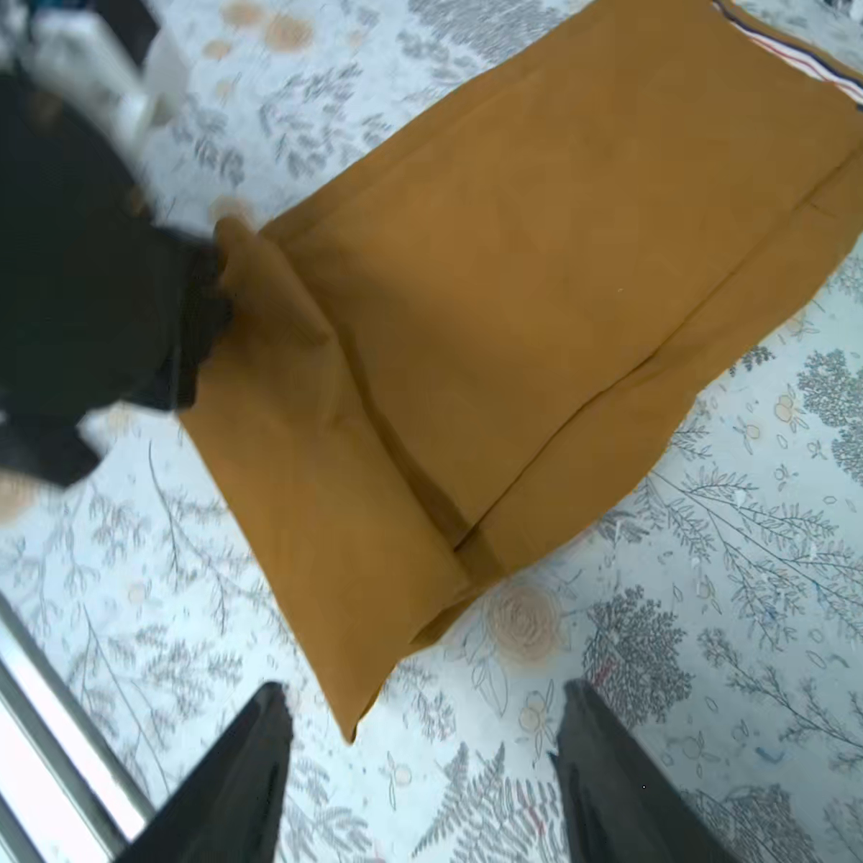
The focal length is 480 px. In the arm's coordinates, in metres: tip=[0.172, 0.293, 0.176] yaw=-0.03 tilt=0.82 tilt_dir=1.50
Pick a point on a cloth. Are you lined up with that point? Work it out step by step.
Cloth: at (495, 307)
Going straight down, the gripper lands at: (407, 657)
Error right in the picture ≈ 0.048 m
Error up in the picture ≈ 0.182 m
Picture right, in the arm's axes = (cos(yaw), sin(yaw)) = (cos(-0.03), sin(-0.03)) = (1.000, -0.030)
Picture up, in the arm's axes = (-sin(yaw), cos(yaw)) = (0.030, 1.000)
Move = error right × picture right + error up × picture up = 0.048 × (1.000, -0.030) + 0.182 × (0.030, 1.000) = (0.053, 0.181) m
Goal = tip + move = (0.172, 0.293) + (0.053, 0.181) = (0.225, 0.474) m
Length of the move = √(0.053² + 0.181²) = 0.189 m
Lined up (within 0.02 m)? 0.189 ≥ 0.02, so no
